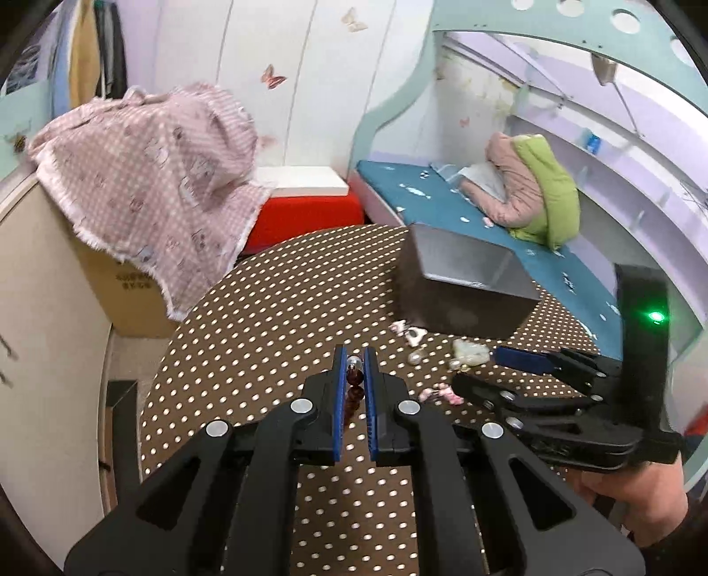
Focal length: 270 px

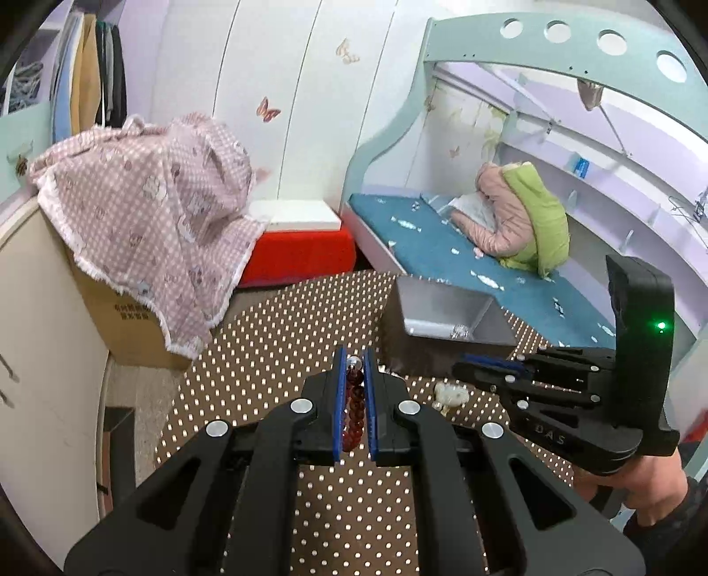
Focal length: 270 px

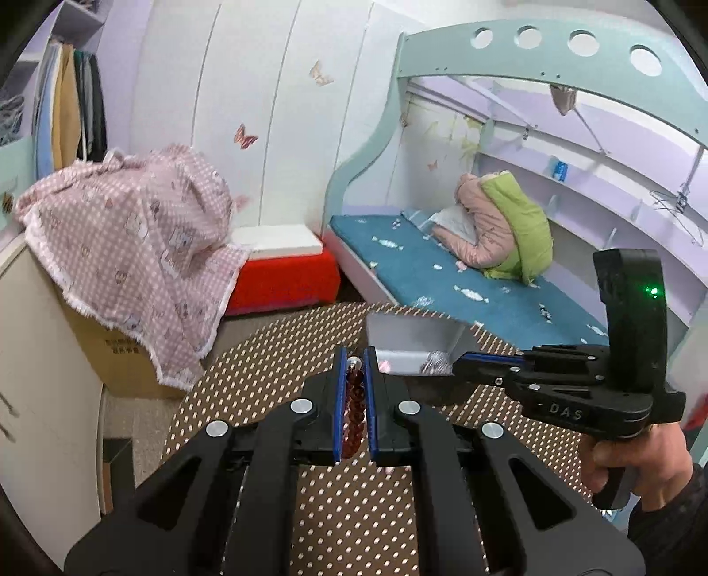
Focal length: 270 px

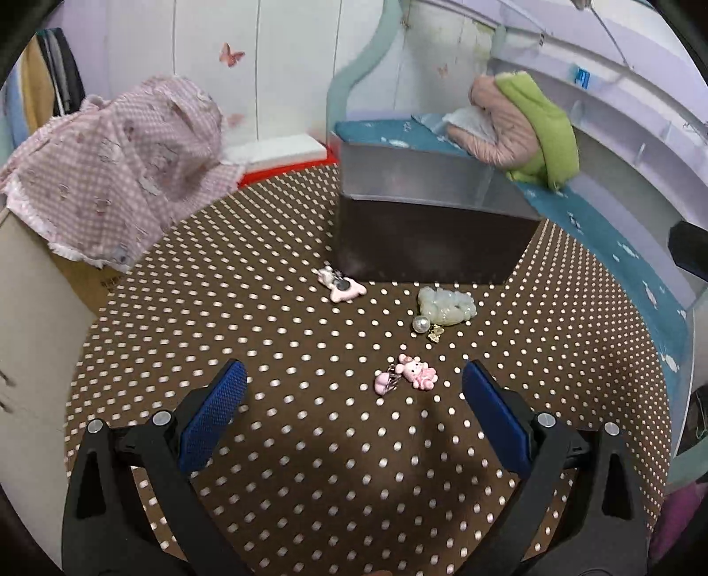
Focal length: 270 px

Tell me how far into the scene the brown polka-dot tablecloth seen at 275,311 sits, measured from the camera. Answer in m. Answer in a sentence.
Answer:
From the lens, the brown polka-dot tablecloth seen at 275,311 is about 0.172 metres away.
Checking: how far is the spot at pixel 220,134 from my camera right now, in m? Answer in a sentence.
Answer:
The estimated depth of the spot at pixel 220,134 from the camera is 0.862 metres.
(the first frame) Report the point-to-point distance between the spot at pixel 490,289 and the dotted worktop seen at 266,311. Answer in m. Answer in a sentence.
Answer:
Between the spot at pixel 490,289 and the dotted worktop seen at 266,311, the distance is 0.209 metres.
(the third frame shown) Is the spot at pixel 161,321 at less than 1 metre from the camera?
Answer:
yep
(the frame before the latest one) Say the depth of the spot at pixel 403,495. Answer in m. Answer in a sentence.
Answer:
The spot at pixel 403,495 is at a depth of 0.201 metres.
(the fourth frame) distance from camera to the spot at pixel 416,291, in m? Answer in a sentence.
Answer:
The depth of the spot at pixel 416,291 is 0.192 metres.
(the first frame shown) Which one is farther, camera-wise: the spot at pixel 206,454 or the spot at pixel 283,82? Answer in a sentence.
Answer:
As for the spot at pixel 206,454 and the spot at pixel 283,82, the farther away is the spot at pixel 283,82.
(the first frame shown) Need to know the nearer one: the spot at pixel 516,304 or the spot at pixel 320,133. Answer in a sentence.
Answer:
Of the spot at pixel 516,304 and the spot at pixel 320,133, the shallower in depth is the spot at pixel 516,304.
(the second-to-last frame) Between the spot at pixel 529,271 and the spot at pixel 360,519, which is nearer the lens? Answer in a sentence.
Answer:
Between the spot at pixel 360,519 and the spot at pixel 529,271, the one more in the foreground is the spot at pixel 360,519.
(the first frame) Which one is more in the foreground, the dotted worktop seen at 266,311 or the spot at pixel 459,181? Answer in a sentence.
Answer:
Between the dotted worktop seen at 266,311 and the spot at pixel 459,181, the one closer to the camera is the dotted worktop seen at 266,311.
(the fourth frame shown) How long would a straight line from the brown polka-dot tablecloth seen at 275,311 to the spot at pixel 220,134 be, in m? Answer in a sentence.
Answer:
A straight line from the brown polka-dot tablecloth seen at 275,311 to the spot at pixel 220,134 would be 1.041 metres long.
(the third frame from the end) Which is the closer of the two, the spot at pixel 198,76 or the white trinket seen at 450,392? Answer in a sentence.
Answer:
When the spot at pixel 198,76 and the white trinket seen at 450,392 are compared by distance to the camera, the closer is the white trinket seen at 450,392.
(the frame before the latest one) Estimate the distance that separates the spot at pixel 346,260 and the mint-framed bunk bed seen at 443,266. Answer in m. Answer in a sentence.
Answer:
As the crow flies, the spot at pixel 346,260 to the mint-framed bunk bed seen at 443,266 is 0.488 metres.
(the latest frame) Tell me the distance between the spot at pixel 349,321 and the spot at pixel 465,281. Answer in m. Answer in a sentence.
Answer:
The straight-line distance between the spot at pixel 349,321 and the spot at pixel 465,281 is 0.097 metres.
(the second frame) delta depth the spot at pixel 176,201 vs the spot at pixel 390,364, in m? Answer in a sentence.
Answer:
Compared with the spot at pixel 390,364, the spot at pixel 176,201 is farther from the lens by 0.284 metres.
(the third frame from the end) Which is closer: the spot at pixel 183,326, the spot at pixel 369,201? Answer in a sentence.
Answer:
From the camera's viewpoint, the closer of the spot at pixel 183,326 and the spot at pixel 369,201 is the spot at pixel 183,326.
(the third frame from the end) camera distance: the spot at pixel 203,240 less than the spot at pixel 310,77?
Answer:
yep
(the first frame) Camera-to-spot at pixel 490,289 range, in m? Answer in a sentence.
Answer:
The spot at pixel 490,289 lies at roughly 0.226 metres from the camera.
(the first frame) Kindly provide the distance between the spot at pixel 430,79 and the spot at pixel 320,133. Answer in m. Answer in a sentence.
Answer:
The real-world distance between the spot at pixel 430,79 and the spot at pixel 320,133 is approximately 0.741 metres.
